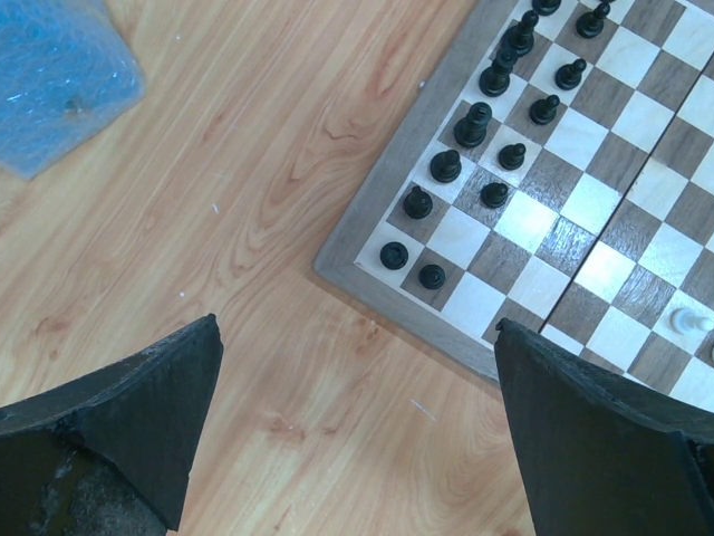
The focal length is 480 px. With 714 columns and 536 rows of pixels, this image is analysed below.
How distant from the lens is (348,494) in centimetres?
32.7

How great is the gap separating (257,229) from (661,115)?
271 mm

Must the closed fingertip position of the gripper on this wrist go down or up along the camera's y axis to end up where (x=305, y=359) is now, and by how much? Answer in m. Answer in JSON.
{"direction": "down", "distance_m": 0.044}

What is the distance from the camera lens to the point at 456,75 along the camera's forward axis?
30.7 centimetres

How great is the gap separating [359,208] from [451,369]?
0.124 m

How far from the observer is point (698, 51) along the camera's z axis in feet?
0.979

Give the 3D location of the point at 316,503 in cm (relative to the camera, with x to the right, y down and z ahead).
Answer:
(-2.8, 16.1, 32.8)

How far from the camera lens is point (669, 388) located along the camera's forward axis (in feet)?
0.963

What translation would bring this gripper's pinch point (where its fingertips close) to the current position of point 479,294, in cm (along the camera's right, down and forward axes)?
(7.6, -0.2, 15.2)

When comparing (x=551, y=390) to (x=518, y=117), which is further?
(x=518, y=117)

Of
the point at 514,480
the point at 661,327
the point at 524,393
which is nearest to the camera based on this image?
the point at 524,393

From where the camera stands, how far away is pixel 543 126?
0.303 meters

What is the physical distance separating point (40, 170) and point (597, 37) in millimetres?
385

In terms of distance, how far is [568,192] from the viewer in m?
0.300

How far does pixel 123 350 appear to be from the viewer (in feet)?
1.111

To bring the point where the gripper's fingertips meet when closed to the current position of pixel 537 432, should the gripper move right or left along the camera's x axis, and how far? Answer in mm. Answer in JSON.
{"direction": "right", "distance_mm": 43}

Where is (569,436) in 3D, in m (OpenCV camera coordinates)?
(0.043, 0.034, 0.097)

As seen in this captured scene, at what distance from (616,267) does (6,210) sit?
1.373ft

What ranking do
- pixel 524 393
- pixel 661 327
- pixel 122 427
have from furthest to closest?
1. pixel 661 327
2. pixel 524 393
3. pixel 122 427

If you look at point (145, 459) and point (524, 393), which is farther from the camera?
point (524, 393)

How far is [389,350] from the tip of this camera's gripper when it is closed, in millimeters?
185

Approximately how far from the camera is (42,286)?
34.3cm

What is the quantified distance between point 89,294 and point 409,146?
0.245m

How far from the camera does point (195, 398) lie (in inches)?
5.02

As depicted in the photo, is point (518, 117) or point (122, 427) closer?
point (122, 427)

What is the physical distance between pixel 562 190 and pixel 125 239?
296 millimetres

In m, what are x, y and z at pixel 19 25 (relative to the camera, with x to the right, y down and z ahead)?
(-0.171, -0.123, 0.244)
